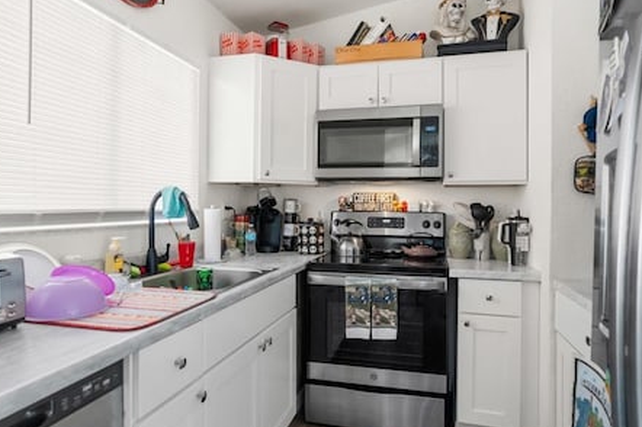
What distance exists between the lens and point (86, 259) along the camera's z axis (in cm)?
174

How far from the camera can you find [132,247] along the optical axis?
6.63ft

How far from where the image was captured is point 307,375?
7.68 feet

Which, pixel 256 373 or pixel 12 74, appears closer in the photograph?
pixel 12 74

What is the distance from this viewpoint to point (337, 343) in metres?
2.30

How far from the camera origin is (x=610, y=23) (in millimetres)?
799

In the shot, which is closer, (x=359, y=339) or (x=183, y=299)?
(x=183, y=299)

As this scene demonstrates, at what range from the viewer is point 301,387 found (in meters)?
2.38

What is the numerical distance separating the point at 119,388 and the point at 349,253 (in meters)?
1.67

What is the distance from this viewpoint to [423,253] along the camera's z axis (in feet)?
8.32

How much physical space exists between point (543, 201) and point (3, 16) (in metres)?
2.30

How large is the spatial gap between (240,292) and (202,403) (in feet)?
1.31

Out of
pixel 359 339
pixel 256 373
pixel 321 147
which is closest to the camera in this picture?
pixel 256 373

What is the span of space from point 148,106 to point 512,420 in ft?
8.05

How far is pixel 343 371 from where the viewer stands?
2.29 meters

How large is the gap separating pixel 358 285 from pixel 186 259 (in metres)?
0.91

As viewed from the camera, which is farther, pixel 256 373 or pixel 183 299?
pixel 256 373

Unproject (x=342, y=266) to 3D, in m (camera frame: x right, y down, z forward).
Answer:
(0.12, 0.29, 2.29)

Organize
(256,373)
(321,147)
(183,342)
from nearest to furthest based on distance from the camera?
1. (183,342)
2. (256,373)
3. (321,147)

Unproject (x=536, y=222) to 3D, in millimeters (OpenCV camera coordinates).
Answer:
(1105, 46, 2104)

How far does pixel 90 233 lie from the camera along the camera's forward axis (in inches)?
69.8

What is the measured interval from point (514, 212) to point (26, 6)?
266 cm

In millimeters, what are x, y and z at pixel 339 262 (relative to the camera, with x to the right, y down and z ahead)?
(109, 283, 2441)
